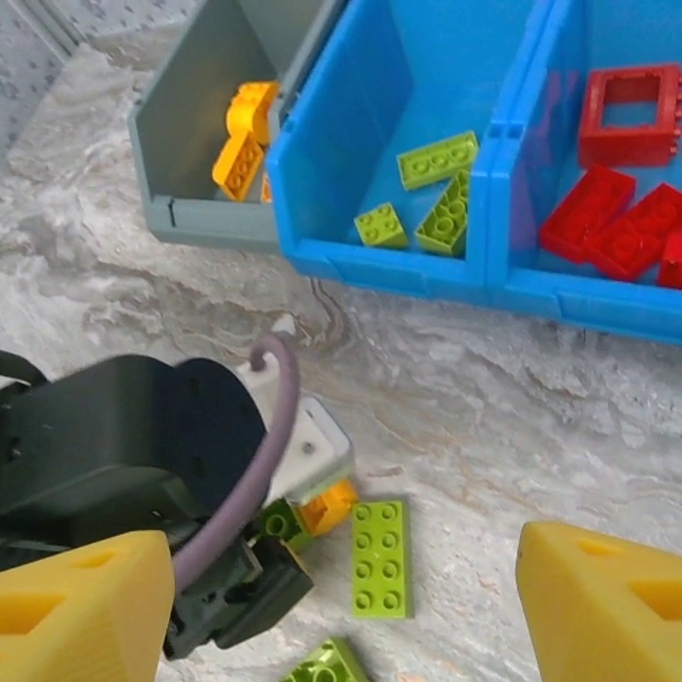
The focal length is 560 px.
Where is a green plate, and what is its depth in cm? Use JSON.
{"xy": [380, 556], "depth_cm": 32.0}
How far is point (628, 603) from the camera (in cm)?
6.4
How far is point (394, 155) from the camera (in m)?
0.475
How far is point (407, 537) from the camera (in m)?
0.327
